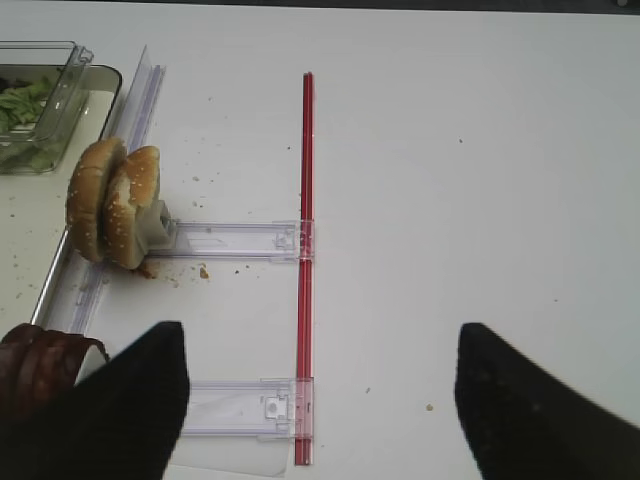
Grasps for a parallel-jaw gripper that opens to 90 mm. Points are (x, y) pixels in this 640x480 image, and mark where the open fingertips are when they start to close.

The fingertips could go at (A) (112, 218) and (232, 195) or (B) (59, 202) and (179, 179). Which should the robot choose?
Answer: B

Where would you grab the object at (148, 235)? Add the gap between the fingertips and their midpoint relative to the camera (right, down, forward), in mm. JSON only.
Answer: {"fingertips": [[51, 210], [178, 183]], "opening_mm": 85, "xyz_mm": [-144, -20, 343]}

